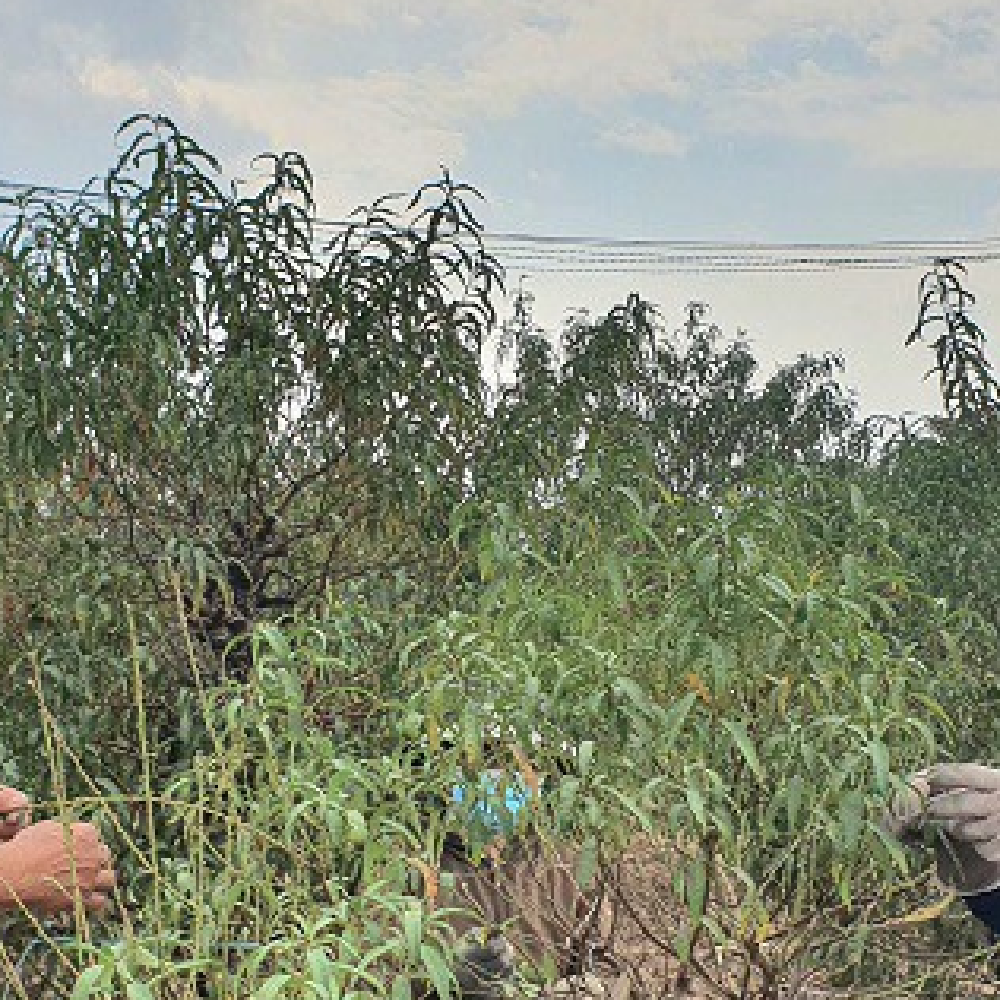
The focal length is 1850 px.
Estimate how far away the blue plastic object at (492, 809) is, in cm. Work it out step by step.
Edge pixels: (450, 800), (533, 800)
Actual size: about 10.2 cm
Size in the image = 533 - 450 = 83 px
Depth = focal length * actual size / size in the image = 1850 * 10.2 / 83 = 227.3 cm
